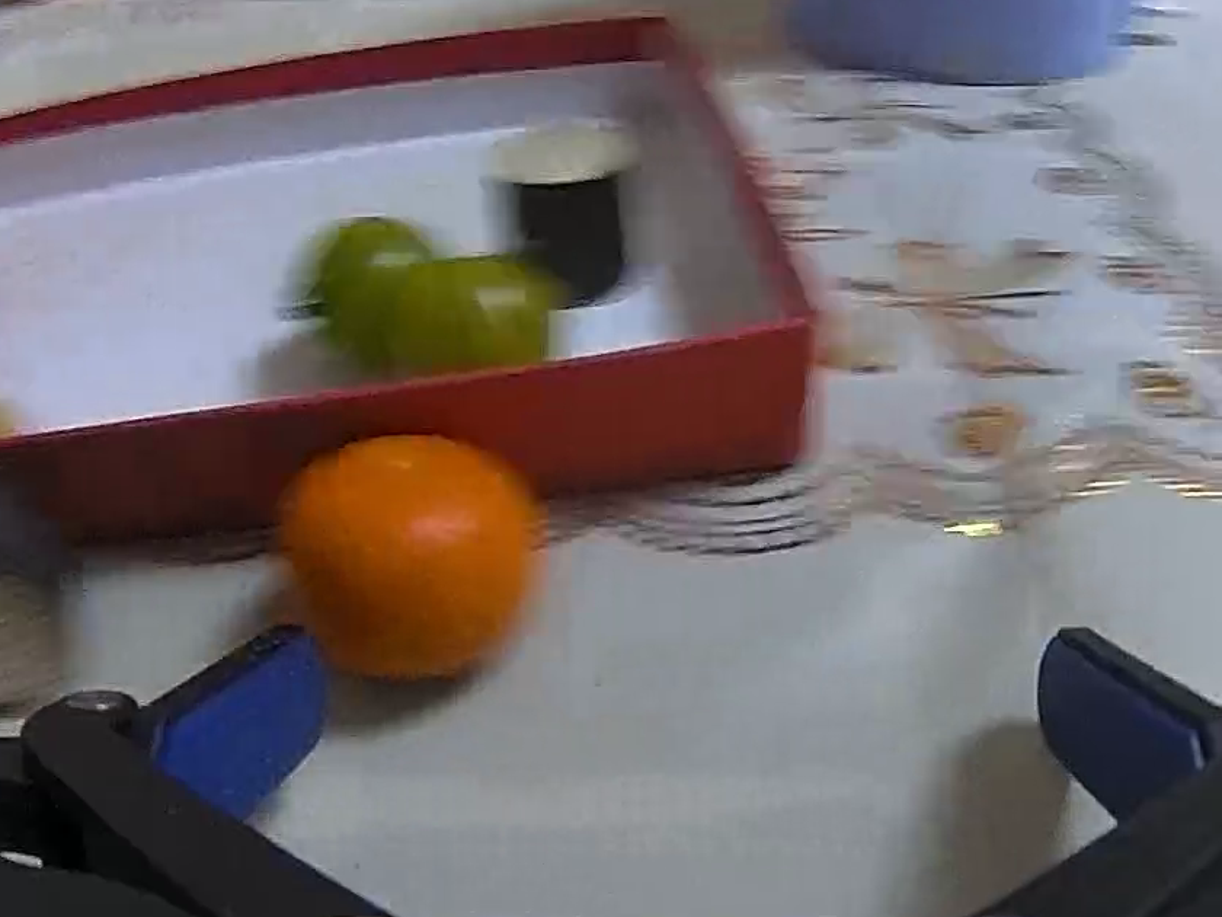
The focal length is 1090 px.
Prompt: If the two vertical halves of the frame changed places, would the orange located at (x=408, y=536) be found to the right of the centre line? Answer in JSON.
Response: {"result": "yes"}

Prompt: If the red tray located at (x=133, y=233) were pushed to the left in the image, would it end up nearer the photo's centre? Answer in JSON.
Response: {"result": "no"}

